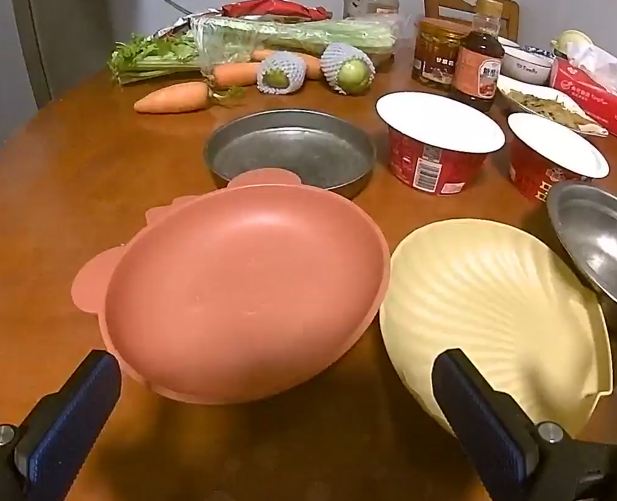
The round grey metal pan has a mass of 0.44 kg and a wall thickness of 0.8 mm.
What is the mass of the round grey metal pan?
0.44 kg
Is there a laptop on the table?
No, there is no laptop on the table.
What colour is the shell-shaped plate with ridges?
Pale yellow
Need depth of the round brown wooden table at column 36, row 196 from the camera. [inches]
10.6
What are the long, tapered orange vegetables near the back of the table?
Carrots
What's the length of the vector from the round brown wooden table at column 36, row 196 to the spot at column 462, row 157 in inches?
14.0
